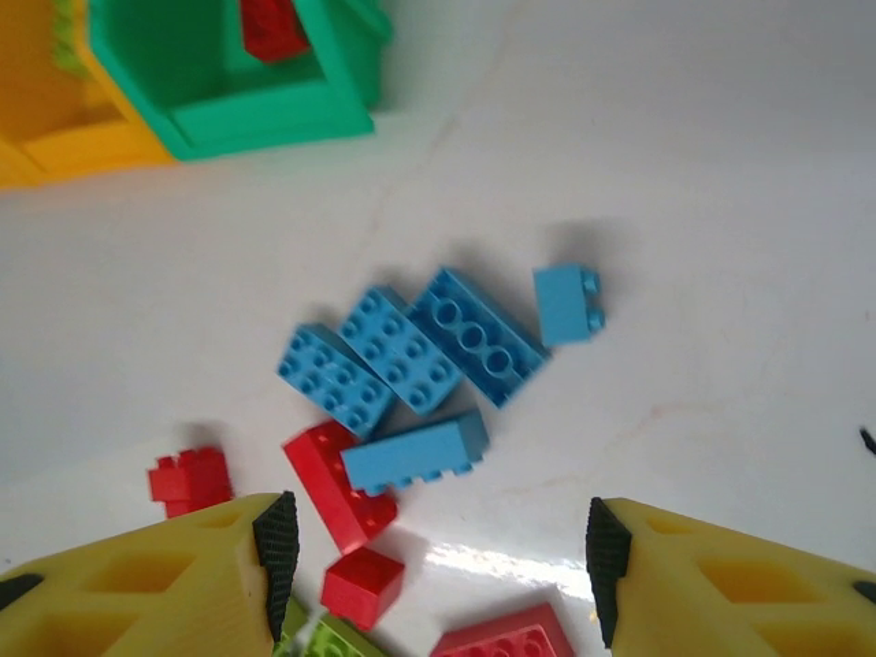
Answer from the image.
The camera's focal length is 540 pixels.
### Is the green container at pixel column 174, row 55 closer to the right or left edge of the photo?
Left

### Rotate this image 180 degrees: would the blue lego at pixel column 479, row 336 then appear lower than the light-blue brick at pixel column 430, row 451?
Yes

